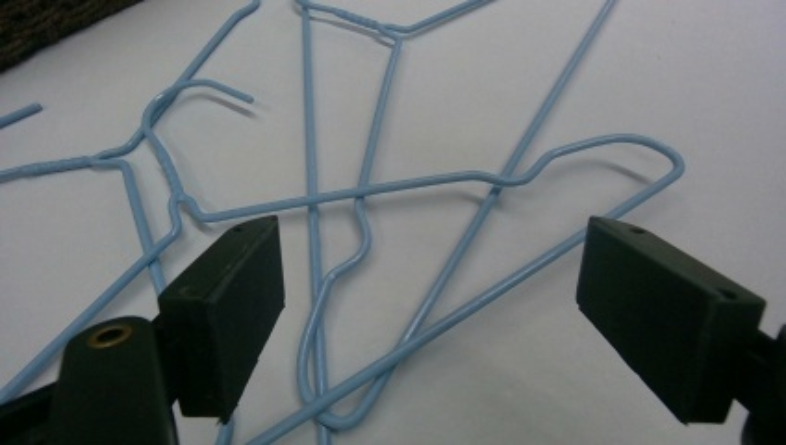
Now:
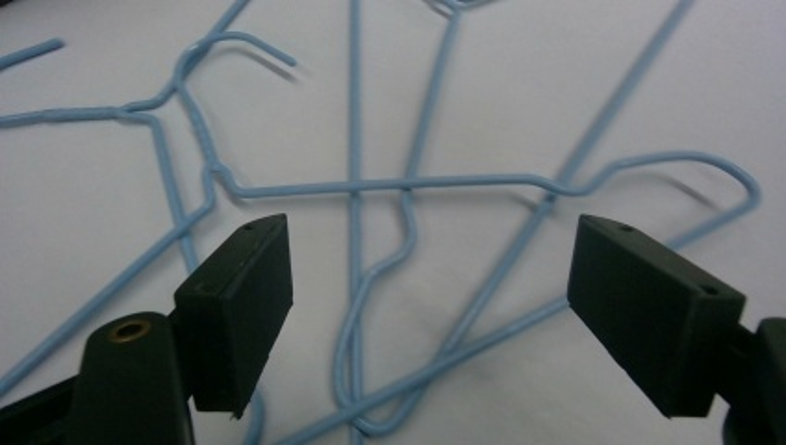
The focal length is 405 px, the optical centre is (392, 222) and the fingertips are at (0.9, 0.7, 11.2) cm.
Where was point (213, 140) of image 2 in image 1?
[179, 174]
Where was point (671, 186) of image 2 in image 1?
[606, 168]
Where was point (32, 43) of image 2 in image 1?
[13, 109]
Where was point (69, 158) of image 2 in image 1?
[45, 206]
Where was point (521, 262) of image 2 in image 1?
[472, 252]
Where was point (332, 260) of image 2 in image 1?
[294, 269]
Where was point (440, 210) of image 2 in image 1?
[393, 214]
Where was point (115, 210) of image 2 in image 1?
[88, 247]
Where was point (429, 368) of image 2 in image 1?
[389, 355]
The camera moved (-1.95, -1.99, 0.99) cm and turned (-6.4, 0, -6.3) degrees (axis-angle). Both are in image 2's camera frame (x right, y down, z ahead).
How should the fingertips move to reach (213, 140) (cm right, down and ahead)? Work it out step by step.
Same point in image 1: (179, 174)
Lens distortion: small
Without the rotation = (179, 174) rotated by (6.4, 0, 6.3) degrees = (183, 104)
Parallax in y = 104 − 140 = -36 px
Pixels from centre = 104 − 222 = -118 px
Depth = (focal length × move down − pixels from centre × move ahead) / parallax = (405 × (-1.99) − (-118) × 0.99) / (-36) = (-805.95 − (-116.82)) / (-36) = -689.13 / (-36) = 19.1 cm
Right of the camera = (x − centre x) × depth / focal length = (213 − 392) × 19.1 / 405 = -8.4 cm
Down from the camera = (y − centre y) × depth / focal length = (140 − 222) × 19.1 / 405 = -3.9 cm
Offset = (right, down, depth) − fingertips = (-8.4, -3.9, 19.1) − (0.9, 0.7, 11.2) = (-9.3, -4.6, 7.9) cm
Between the fingers? no
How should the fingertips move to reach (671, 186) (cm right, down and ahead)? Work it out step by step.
Same point in image 1: (606, 168)
Lens distortion: small
Without the rotation = (606, 168) rotated by (6.4, 0, 6.3) degrees = (617, 146)
Parallax in x = 617 − 671 = -54 px
Pixels from centre = 617 − 392 = 225 px
Depth = (focal length × move right − pixels from centre × move ahead) / parallax = (405 × (-1.95) − 225 × 0.99) / (-54) = (-789.75 − 222.75) / (-54) = -1012.5 / (-54) = 18.8 cm
Right of the camera ≈ 13.2 cm
Down from the camera ≈ -1.7 cm
Offset = (right, down, depth) − fingertips = (13.2, -1.7, 18.8) − (0.9, 0.7, 11.2) = (12.3, -2.4, 7.6) cm
Between the fingers? no
